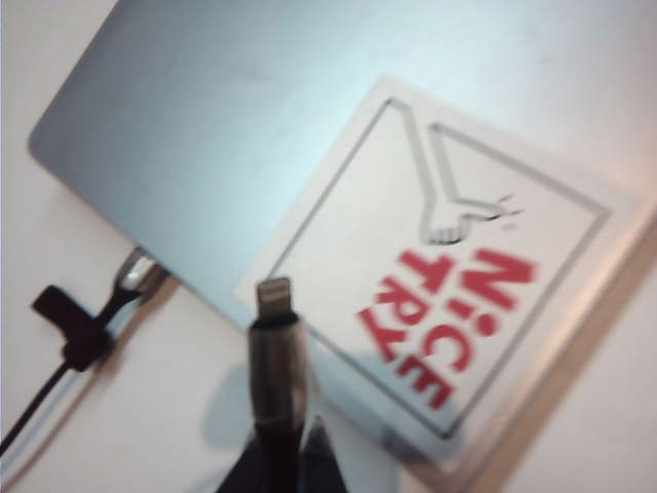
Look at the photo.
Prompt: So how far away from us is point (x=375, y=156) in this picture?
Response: 15.6 cm

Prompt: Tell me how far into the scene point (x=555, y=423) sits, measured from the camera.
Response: 14.2 cm

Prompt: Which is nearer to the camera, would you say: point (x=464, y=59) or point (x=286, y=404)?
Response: Point (x=286, y=404)

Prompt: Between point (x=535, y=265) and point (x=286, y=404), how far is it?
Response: 8.8 cm

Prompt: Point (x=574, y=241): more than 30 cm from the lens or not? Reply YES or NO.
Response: NO

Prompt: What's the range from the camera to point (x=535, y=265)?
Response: 13.4 cm

